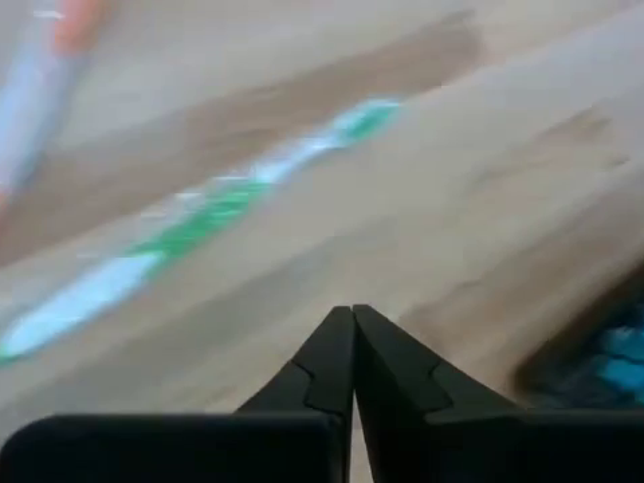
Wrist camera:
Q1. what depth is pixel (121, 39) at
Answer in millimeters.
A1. approximately 160mm

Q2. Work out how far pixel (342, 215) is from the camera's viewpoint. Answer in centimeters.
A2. approximately 19.7cm

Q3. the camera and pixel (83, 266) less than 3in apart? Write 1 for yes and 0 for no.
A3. 0

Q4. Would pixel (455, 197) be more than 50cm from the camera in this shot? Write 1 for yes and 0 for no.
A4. 0

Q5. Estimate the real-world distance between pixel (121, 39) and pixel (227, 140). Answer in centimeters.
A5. approximately 5.2cm

